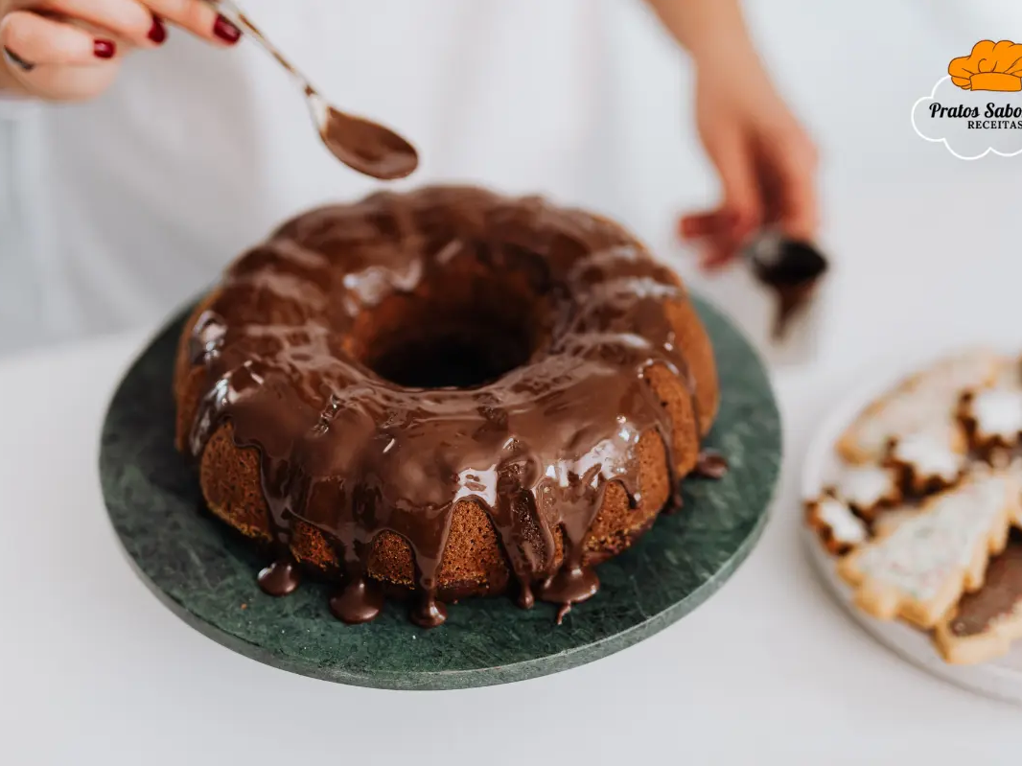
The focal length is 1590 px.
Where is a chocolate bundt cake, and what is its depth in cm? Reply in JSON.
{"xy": [441, 398], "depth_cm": 68.7}
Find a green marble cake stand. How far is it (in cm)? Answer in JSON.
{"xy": [474, 625], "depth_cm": 66.6}
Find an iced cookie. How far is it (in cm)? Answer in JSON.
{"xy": [934, 552], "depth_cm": 71.3}
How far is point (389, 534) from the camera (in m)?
0.67
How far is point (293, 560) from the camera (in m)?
0.69
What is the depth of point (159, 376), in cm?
78.9
